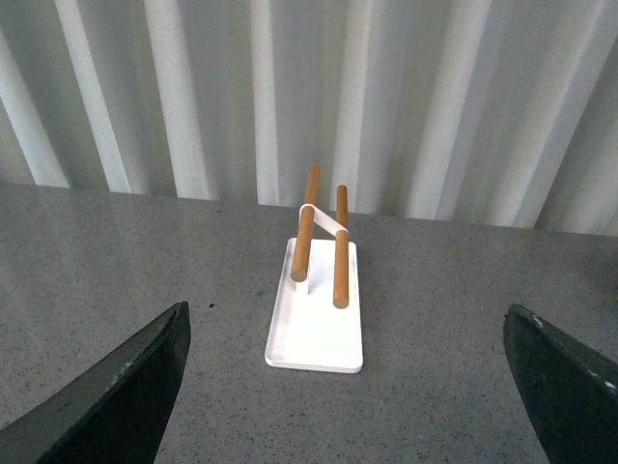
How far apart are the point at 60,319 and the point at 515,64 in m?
0.717

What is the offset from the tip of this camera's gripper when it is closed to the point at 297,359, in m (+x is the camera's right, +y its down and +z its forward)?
(-0.021, 0.112, 0.323)

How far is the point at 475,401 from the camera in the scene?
389 mm

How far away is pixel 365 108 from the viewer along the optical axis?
0.602 m

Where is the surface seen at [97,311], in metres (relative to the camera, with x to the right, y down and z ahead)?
(-0.264, 0.093, 0.479)

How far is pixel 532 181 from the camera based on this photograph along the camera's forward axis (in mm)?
641

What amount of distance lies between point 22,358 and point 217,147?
432 millimetres

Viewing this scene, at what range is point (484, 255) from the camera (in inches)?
24.46

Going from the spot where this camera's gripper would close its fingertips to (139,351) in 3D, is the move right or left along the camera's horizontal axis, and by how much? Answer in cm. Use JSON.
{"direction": "left", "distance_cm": 4.3}

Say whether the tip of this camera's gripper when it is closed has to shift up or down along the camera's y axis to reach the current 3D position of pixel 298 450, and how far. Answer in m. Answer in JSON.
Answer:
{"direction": "down", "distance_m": 0.168}

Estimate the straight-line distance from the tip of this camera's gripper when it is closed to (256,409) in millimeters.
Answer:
313

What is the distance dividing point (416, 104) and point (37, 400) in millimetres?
631

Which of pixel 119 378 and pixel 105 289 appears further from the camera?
pixel 105 289

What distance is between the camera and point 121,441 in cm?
7.0

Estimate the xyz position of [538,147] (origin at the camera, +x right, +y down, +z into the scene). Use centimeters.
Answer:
(36.7, -14.4, 61.1)

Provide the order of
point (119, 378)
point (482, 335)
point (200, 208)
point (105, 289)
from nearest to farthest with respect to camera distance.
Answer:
1. point (119, 378)
2. point (482, 335)
3. point (105, 289)
4. point (200, 208)

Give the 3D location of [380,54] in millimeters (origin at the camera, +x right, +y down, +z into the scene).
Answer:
(106, -268, 562)

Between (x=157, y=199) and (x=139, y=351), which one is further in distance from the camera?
(x=157, y=199)

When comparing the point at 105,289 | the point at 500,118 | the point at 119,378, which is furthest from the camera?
the point at 500,118

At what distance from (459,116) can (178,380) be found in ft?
2.002

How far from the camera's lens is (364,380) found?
40.6 centimetres

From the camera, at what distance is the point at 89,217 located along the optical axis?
67.4cm

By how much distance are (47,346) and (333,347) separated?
322 mm

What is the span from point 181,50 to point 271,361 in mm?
475

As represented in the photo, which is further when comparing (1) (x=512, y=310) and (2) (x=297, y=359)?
(2) (x=297, y=359)

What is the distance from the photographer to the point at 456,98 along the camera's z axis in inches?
22.88

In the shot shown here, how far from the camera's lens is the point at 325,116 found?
649 mm
